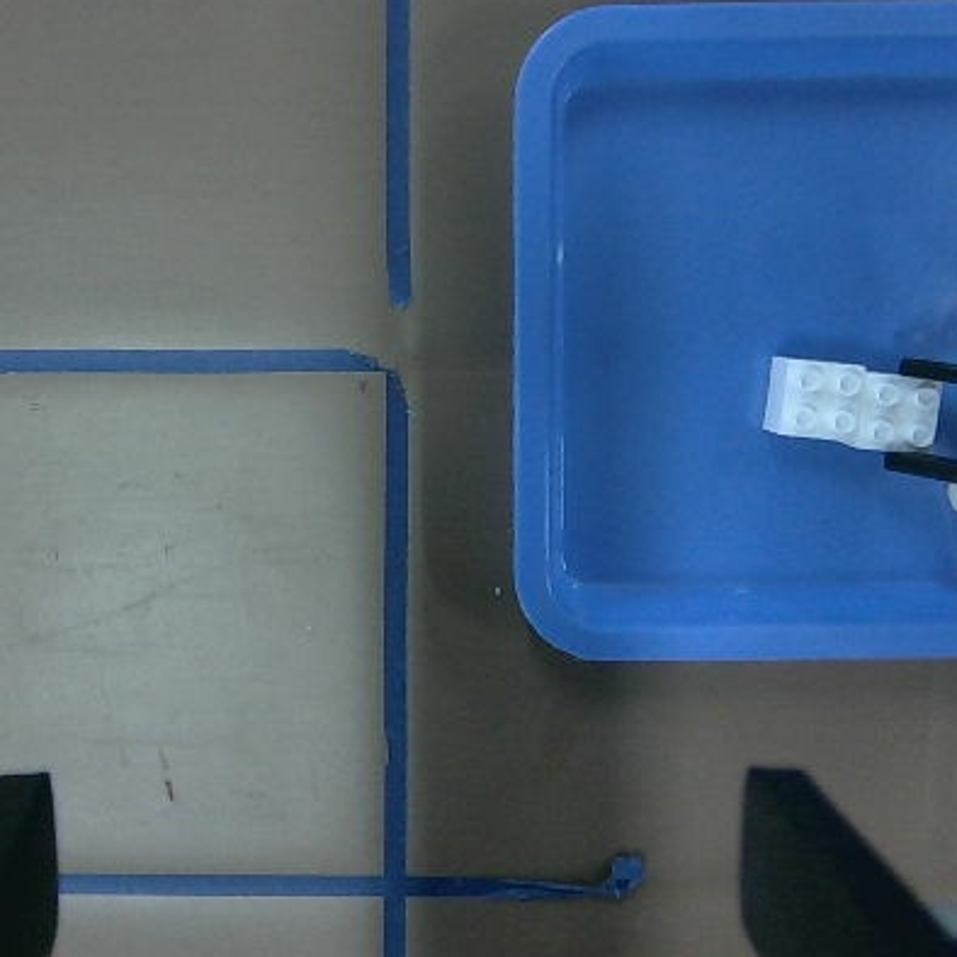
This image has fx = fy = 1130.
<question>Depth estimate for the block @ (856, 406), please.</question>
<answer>About 46.7 centimetres.</answer>
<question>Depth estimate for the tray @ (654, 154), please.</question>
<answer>About 47.9 centimetres.</answer>
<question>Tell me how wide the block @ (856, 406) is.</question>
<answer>About 3.3 centimetres.</answer>
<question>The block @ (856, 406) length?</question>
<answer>About 6.9 centimetres.</answer>
